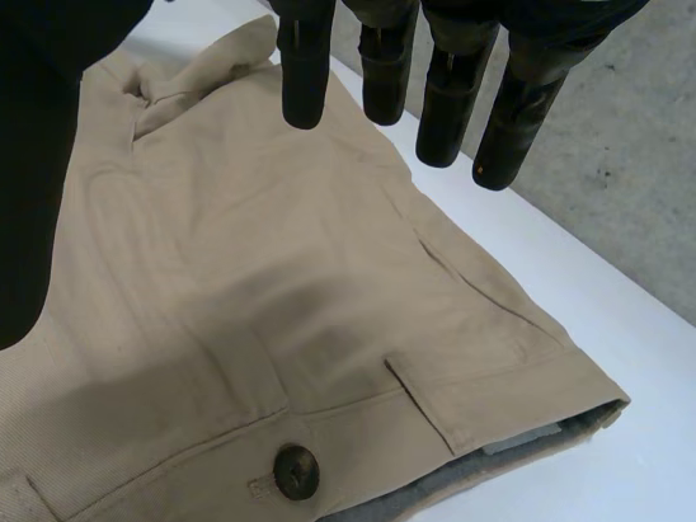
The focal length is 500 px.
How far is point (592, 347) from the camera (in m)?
0.409
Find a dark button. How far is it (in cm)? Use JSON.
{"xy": [296, 470], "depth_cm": 17.1}
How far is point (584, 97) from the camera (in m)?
0.582
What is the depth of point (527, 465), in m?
0.252
